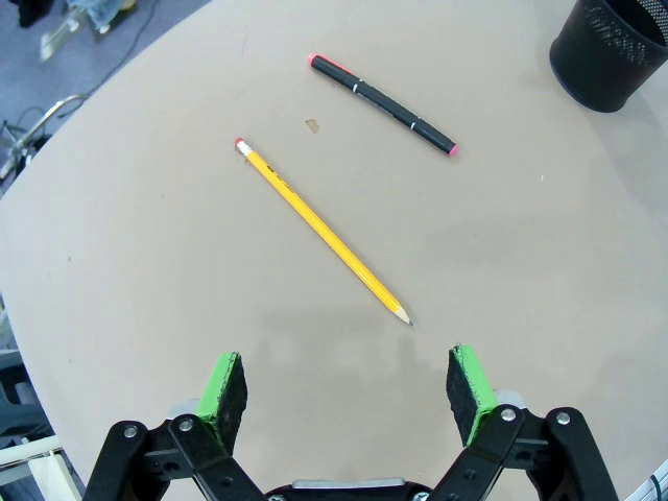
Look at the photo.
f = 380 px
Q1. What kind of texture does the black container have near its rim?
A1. Perforated mesh

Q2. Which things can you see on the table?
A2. A pencil, a marker and a mesh cup

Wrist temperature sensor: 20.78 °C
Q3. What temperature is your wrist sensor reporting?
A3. 20.78 °C

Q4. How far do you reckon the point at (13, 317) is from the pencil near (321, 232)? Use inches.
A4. 13.9

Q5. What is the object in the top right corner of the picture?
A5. A black mesh pen cup

